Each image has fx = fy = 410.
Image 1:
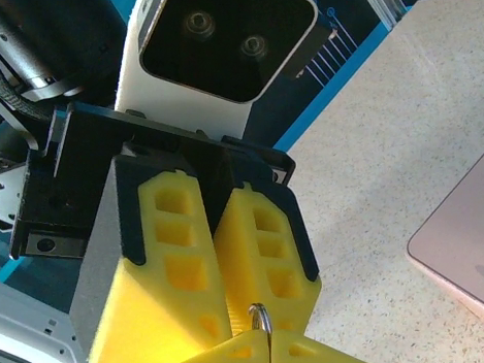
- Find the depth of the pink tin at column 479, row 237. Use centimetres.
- 28.8 centimeters
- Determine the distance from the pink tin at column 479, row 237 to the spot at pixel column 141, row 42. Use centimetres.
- 27.4 centimeters
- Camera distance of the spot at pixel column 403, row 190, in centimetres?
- 49.4 centimeters
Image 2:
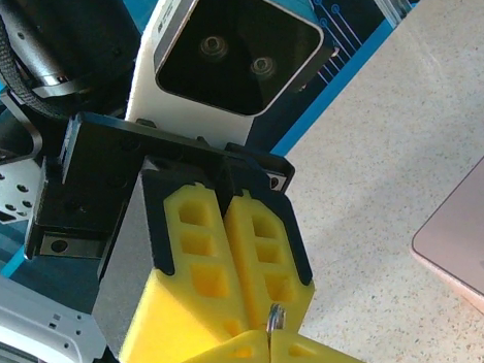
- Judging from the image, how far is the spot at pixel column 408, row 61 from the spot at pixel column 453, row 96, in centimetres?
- 16.1 centimeters
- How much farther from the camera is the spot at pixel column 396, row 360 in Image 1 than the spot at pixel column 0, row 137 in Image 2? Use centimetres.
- 12.9 centimeters
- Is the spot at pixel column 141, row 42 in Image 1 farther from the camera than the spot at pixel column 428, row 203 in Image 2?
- no
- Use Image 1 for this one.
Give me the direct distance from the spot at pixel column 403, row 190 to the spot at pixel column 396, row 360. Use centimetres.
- 21.3 centimeters
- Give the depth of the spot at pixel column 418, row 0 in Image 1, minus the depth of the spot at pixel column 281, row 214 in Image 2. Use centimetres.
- 64.0 centimeters
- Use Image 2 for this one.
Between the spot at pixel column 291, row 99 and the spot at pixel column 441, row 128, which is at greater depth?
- the spot at pixel column 291, row 99
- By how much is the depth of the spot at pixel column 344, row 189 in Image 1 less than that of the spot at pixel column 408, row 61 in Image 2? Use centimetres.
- 9.6 centimeters
